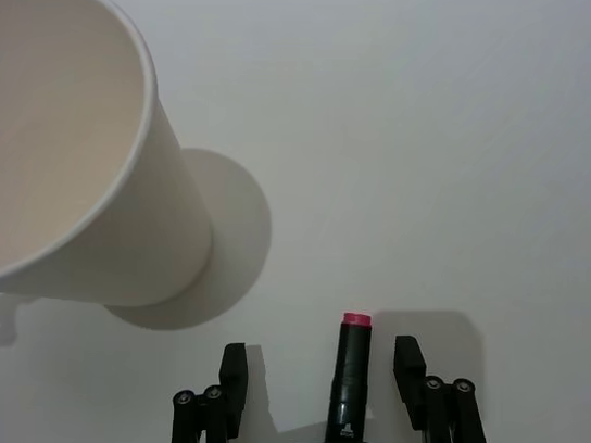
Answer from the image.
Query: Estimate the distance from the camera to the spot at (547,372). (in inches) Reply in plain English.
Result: It's roughly 7.7 inches from the lens.
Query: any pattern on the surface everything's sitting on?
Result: No, it looks plain, with just some soft shadows on it.
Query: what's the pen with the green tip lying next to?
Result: The pen's tip is pinkish red, not green, and it's lying between the gripper fingers with the cup up and to the left.
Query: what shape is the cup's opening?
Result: It's round, with part of it cut off by the edge of the photo.
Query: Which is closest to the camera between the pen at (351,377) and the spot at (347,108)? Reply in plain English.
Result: The pen at (351,377) is closer.
